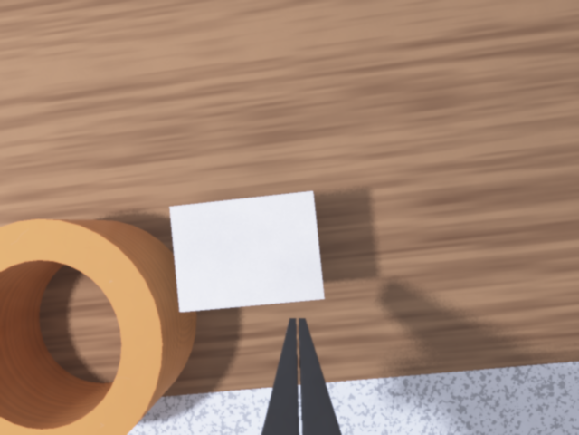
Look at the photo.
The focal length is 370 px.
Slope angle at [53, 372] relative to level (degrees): 90°
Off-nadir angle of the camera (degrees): 4°
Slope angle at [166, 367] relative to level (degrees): 90°
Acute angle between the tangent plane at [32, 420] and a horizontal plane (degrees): 90°
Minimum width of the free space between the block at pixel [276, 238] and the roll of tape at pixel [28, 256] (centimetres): 1.0 cm
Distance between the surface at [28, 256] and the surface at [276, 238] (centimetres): 11.4 cm
